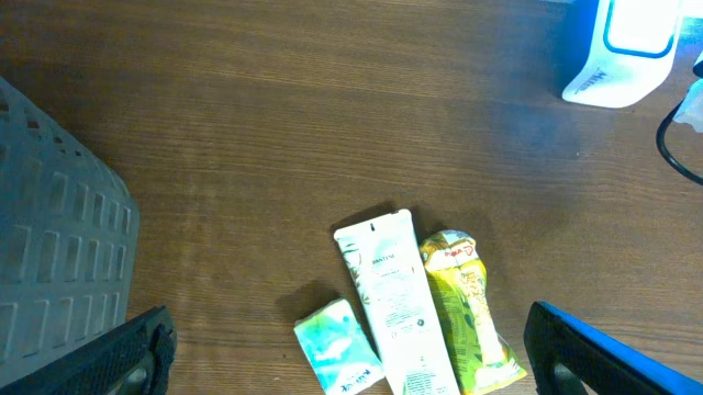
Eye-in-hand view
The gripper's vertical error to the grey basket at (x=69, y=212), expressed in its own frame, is 1.2 inches down.
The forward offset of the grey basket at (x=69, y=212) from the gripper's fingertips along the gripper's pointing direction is 4.6 inches.
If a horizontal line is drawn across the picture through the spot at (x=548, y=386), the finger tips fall above it.
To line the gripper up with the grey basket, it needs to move 6.8 inches to the left.
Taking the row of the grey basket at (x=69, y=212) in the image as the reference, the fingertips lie below it.
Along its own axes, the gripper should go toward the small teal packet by 0.2 inches to the left and 7.4 inches down.
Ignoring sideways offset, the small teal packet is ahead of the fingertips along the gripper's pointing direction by 5.5 inches.
